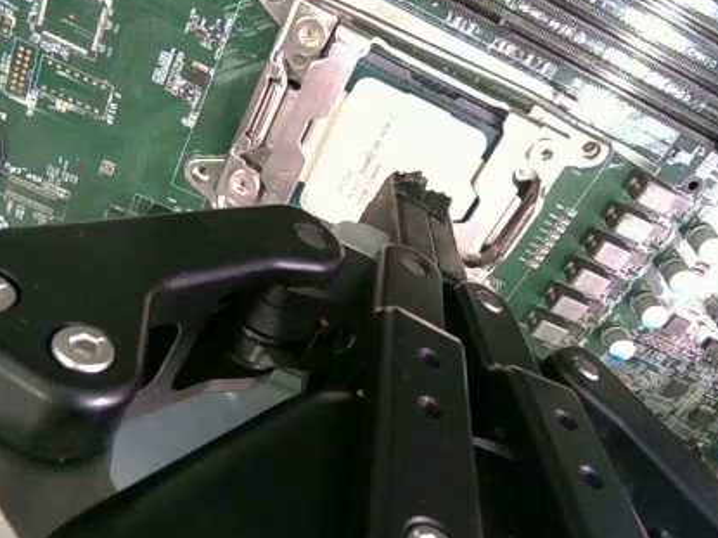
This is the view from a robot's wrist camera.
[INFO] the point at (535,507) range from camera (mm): 84
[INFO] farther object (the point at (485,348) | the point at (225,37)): point at (225,37)
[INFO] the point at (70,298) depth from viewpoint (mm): 79
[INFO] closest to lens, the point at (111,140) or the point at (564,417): point at (564,417)
